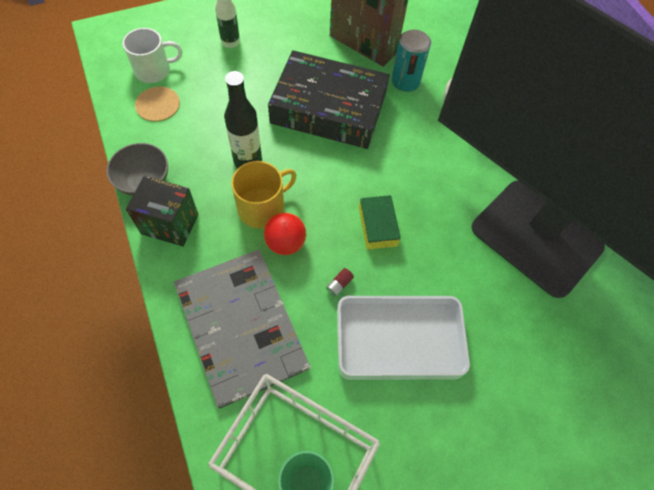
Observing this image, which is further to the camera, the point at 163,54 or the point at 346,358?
the point at 163,54

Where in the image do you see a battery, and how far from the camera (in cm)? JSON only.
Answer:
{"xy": [339, 282], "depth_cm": 95.0}

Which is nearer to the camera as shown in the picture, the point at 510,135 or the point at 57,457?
the point at 510,135

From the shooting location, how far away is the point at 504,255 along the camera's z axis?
3.294ft

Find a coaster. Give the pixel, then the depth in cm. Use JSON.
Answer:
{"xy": [157, 104], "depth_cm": 114.2}

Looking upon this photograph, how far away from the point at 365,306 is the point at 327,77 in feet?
1.633

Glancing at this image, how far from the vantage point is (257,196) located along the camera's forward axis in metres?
1.048

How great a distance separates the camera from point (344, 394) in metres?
0.887

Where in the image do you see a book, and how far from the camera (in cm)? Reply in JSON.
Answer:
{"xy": [240, 327], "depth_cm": 91.6}

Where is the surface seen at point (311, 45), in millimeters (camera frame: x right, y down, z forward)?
(-35, -469, 1242)

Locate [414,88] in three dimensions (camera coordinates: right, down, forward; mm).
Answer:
(196, -349, 1181)

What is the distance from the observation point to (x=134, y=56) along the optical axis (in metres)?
1.106

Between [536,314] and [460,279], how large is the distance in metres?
0.148

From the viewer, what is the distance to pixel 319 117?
1069 millimetres

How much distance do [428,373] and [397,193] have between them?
0.371m

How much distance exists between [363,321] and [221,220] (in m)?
0.336

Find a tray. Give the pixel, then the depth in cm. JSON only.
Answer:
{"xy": [401, 337], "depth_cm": 93.2}

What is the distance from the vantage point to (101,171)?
82.42 inches

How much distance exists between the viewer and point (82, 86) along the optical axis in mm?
2281

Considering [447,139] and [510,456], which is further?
[447,139]

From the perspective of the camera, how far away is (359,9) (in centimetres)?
113.6
